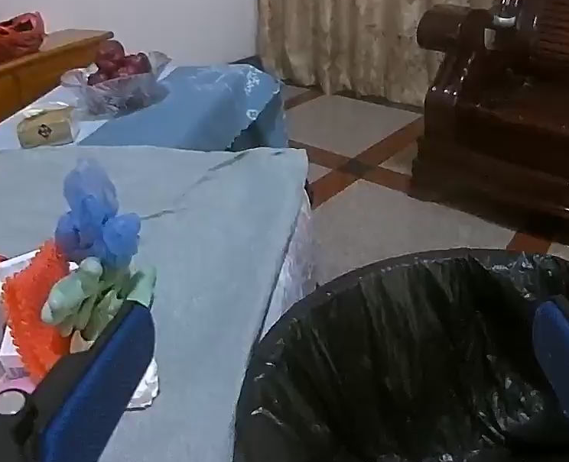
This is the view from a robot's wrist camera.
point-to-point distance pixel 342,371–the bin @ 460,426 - 14.3 centimetres.
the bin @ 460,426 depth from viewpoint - 42.3 centimetres.
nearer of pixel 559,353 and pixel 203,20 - Pixel 559,353.
